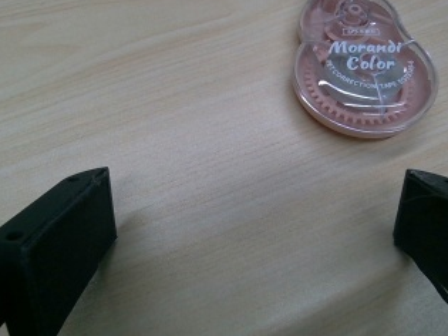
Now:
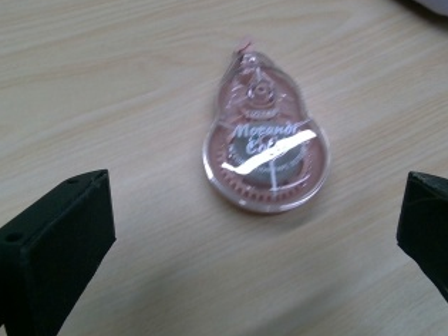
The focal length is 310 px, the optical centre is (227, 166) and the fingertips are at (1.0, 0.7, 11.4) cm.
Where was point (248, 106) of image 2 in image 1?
[338, 28]
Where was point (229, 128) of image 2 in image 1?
[316, 53]
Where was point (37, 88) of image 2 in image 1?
[102, 11]
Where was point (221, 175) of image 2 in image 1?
[312, 98]
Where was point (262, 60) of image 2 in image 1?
out of view
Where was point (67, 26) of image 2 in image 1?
out of view
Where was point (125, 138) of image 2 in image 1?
[200, 61]
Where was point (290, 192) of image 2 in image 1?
[390, 119]
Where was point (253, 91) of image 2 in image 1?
[346, 11]
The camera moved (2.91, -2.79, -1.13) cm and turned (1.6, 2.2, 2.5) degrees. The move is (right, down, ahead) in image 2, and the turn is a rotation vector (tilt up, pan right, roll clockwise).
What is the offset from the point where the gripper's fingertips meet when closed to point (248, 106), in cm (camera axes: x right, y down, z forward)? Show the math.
In image 1: (338, 28)
Lens distortion: small
With the camera's turn undone = (338, 28) rotated by (-1.6, -2.2, -2.5) degrees = (318, 36)
Disparity in x = 318 - 248 = 70 px
Pixels from centre = 318 - 227 = 91 px
Depth = (focal length × move right - pixels from centre × move ahead) / disparity = (310 × 2.91 - 91 × (-1.13)) / 70 = (902.1 - (-102.83)) / 70 = 1004.93 / 70 = 14.4 cm
Right of the camera = (x - centre x) × depth / focal length = (248 - 227) × 14.4 / 310 = 1.0 cm
Down from the camera = (y - centre y) × depth / focal length = (106 - 166) × 14.4 / 310 = -2.8 cm
Offset = (right, down, depth) - fingertips = (1.0, -2.8, 14.4) - (1.0, 0.7, 11.4) = (0.0, -3.5, 3.0) cm
Between the fingers? no
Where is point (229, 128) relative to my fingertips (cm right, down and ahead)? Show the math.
In image 1: (316, 53)
Lens distortion: small
With the camera's turn undone = (316, 53) rotated by (-1.6, -2.2, -2.5) degrees = (298, 60)
Disparity in x = 298 - 229 = 69 px
Pixels from centre = 298 - 227 = 71 px
Depth = (focal length × move right - pixels from centre × move ahead) / disparity = (310 × 2.91 - 71 × (-1.13)) / 69 = (902.1 - (-80.23)) / 69 = 982.33 / 69 = 14.2 cm
Right of the camera = (x - centre x) × depth / focal length = (229 - 227) × 14.2 / 310 = 0.1 cm
Down from the camera = (y - centre y) × depth / focal length = (128 - 166) × 14.2 / 310 = -1.7 cm
Offset = (right, down, depth) - fingertips = (0.1, -1.7, 14.2) - (1.0, 0.7, 11.4) = (-0.9, -2.4, 2.8) cm
Between the fingers? no
